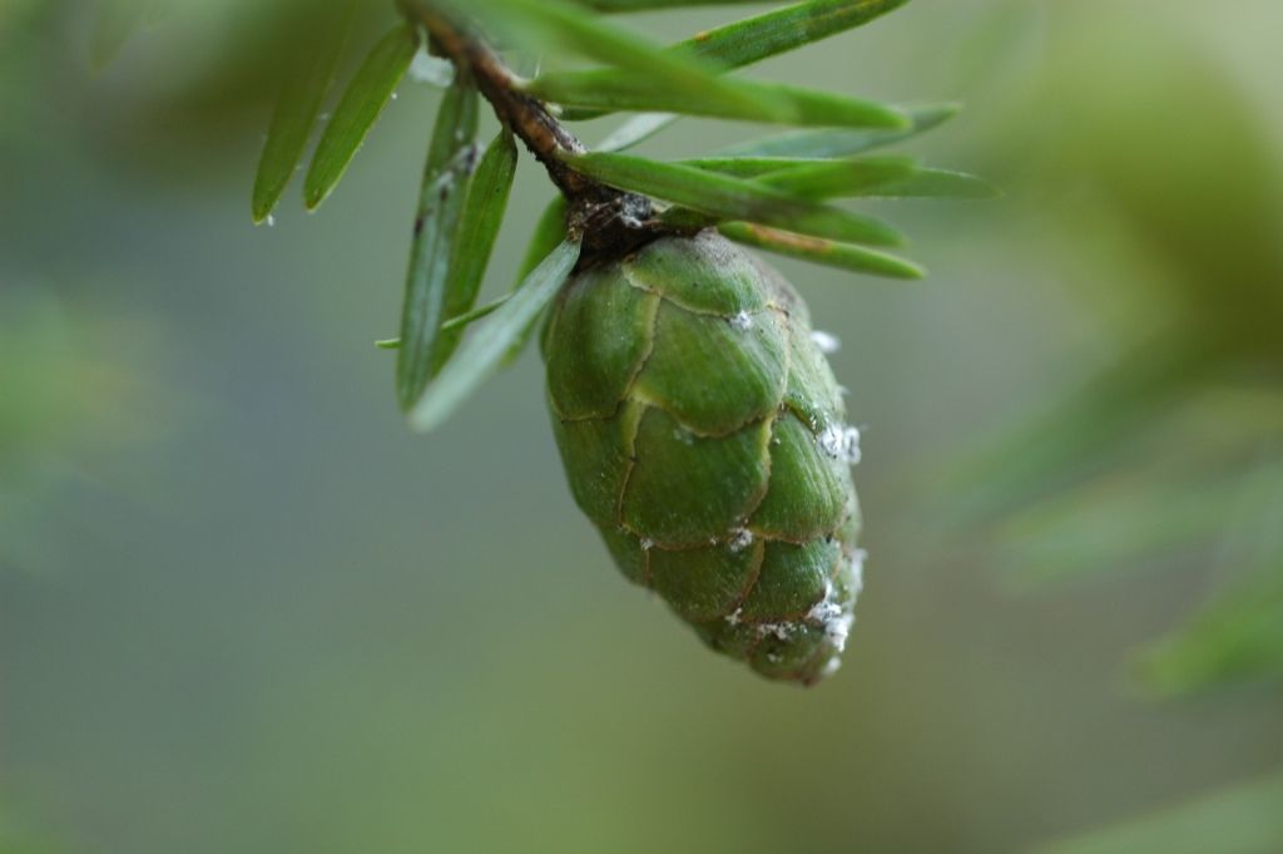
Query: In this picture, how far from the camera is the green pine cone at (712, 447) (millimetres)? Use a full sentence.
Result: From where the picture was taken, the green pine cone at (712, 447) is about 75 mm away.
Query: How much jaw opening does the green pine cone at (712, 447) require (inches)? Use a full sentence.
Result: The estimated width of the green pine cone at (712, 447) is 0.5 in.
